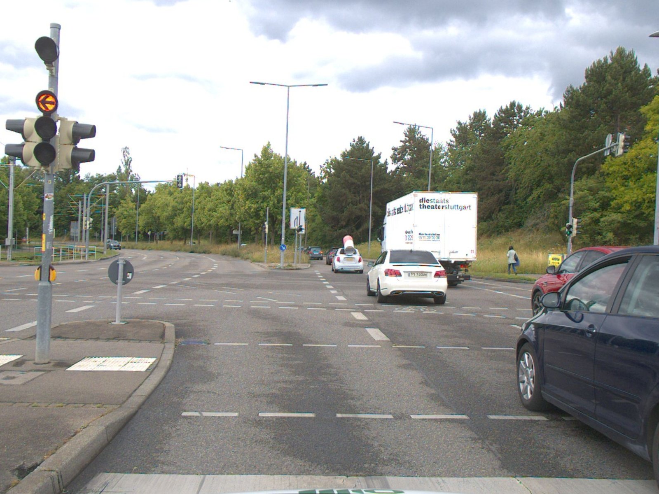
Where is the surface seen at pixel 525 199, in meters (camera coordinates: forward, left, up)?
(70.17, -20.56, 4.74)

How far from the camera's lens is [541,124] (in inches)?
2539

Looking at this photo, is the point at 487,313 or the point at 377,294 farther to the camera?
the point at 377,294

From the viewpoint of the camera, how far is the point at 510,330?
1249 centimetres

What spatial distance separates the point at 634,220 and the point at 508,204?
24.9 m

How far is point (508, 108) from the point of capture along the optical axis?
70485 millimetres

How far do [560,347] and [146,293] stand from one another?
52.3 feet

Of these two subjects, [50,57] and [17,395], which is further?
[50,57]

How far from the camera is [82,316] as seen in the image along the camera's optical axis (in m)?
13.0

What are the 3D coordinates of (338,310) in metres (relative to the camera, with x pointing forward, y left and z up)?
(15.69, -0.22, -1.43)

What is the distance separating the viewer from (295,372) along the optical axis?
315 inches

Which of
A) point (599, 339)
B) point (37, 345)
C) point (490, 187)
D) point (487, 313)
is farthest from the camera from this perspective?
point (490, 187)

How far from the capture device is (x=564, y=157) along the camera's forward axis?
186 ft

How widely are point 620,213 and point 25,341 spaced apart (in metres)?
46.1

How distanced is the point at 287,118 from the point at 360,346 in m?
33.9

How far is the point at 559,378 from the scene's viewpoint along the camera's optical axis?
5.78 meters

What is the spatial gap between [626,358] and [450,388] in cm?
284

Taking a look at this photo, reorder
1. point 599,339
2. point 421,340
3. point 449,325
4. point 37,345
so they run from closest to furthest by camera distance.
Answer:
1. point 599,339
2. point 37,345
3. point 421,340
4. point 449,325

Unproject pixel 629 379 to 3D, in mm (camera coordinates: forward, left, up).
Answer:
(4519, -2019, -851)

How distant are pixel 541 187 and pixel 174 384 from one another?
56.4 m

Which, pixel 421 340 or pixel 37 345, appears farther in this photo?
pixel 421 340

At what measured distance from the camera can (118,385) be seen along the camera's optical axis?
6829 mm

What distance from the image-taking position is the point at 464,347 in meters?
10.2
